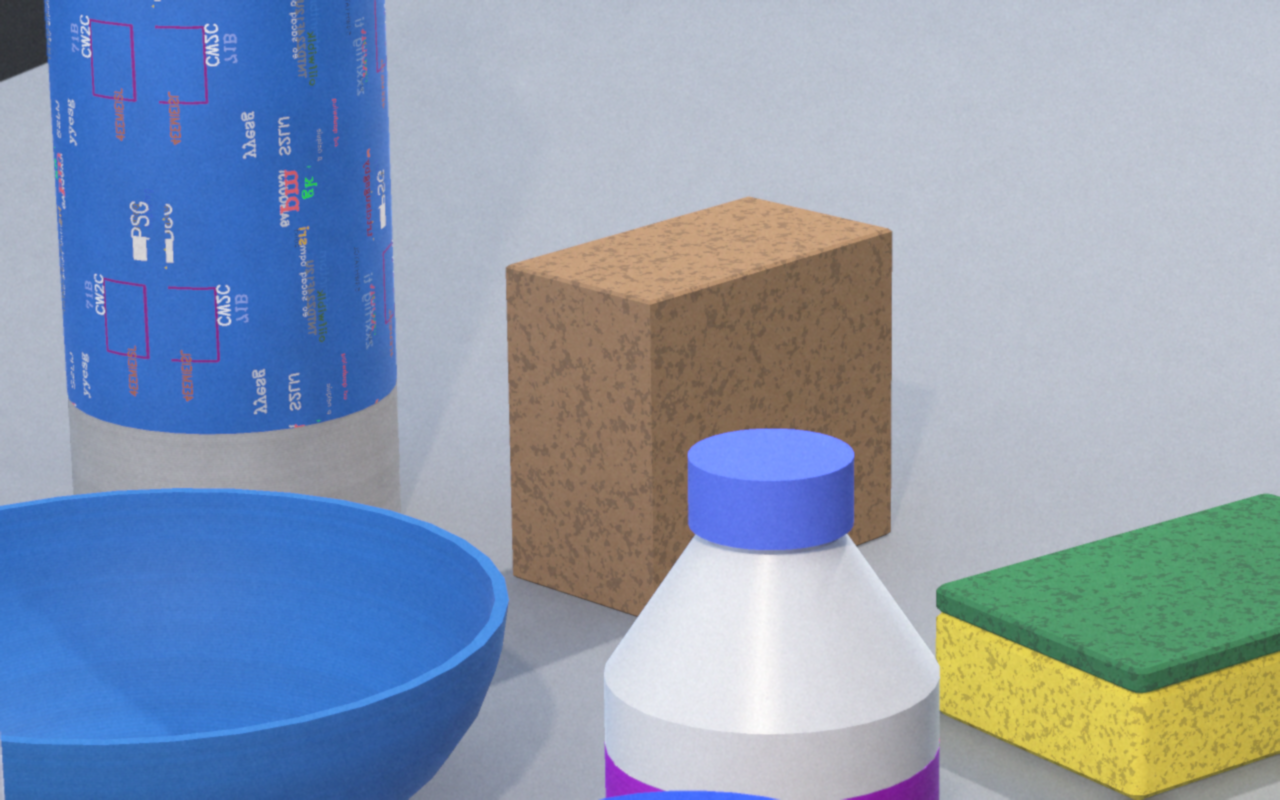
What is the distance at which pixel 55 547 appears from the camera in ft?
3.279

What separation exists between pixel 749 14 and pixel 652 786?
1.016 m

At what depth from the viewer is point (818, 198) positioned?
1.466 meters

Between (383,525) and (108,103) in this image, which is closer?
(383,525)

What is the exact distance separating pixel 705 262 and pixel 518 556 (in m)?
0.093

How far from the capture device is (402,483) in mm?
1178

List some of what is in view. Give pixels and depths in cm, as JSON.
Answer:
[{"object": "bottle", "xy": [772, 644], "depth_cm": 75.1}]

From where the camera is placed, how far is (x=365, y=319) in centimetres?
110.6

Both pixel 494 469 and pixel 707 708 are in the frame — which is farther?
pixel 494 469

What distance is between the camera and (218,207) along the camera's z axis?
1075mm

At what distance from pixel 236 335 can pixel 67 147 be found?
2.60 inches

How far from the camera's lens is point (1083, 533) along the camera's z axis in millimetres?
1131

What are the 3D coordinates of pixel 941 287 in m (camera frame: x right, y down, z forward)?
(0.097, -0.036, 1.358)

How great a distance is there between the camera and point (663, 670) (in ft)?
2.486

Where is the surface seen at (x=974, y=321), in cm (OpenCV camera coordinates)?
(10.4, -2.4, 132.1)

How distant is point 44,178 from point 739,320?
50.1 cm

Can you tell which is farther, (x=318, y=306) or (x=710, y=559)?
(x=318, y=306)

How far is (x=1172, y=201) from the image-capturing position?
57.31 inches
